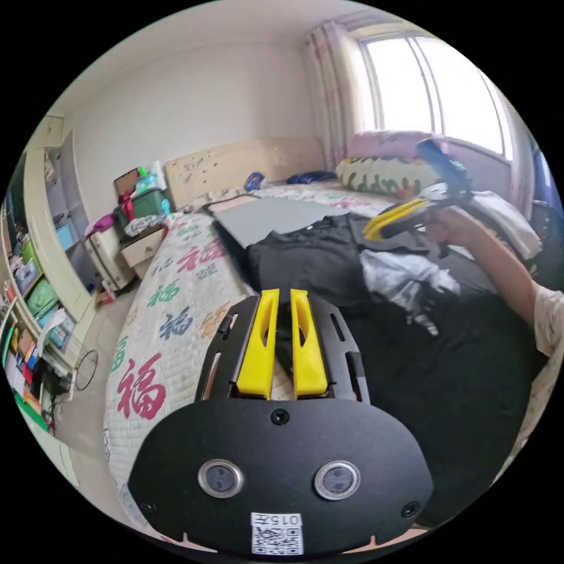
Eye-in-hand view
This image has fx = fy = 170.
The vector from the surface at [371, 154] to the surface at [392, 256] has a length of 6.7 ft.
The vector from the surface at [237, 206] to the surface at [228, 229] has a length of 3.0 ft.
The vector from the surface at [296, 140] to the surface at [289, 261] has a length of 12.5 ft.
